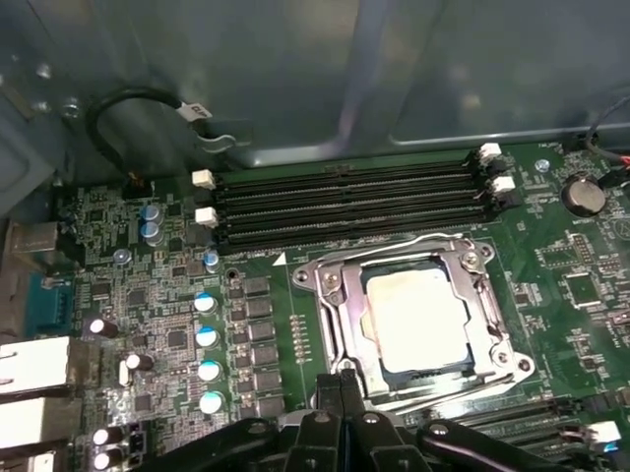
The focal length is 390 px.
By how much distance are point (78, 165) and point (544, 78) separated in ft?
0.727

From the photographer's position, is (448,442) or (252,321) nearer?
(448,442)

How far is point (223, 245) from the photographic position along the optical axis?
17.7cm

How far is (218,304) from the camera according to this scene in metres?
0.178

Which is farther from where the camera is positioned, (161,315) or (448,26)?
(161,315)

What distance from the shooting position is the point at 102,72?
5.49 inches

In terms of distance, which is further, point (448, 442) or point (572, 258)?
point (572, 258)

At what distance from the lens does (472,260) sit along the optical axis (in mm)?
191

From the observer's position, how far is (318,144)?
205 millimetres

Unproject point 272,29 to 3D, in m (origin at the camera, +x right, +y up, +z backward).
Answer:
(-0.015, 0.075, -0.138)

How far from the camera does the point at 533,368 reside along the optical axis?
6.95 inches

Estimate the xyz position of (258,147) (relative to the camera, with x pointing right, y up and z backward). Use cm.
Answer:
(-2.8, 4.8, -20.0)

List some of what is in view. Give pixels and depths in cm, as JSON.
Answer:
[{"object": "cpu cover", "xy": [335, 305], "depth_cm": 17.9}, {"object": "green motherboard", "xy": [149, 315], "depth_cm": 17.3}]

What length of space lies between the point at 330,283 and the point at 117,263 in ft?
0.324

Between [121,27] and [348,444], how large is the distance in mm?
148

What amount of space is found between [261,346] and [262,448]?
0.068 metres

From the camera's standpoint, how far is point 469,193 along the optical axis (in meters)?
0.206

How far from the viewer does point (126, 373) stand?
160 millimetres
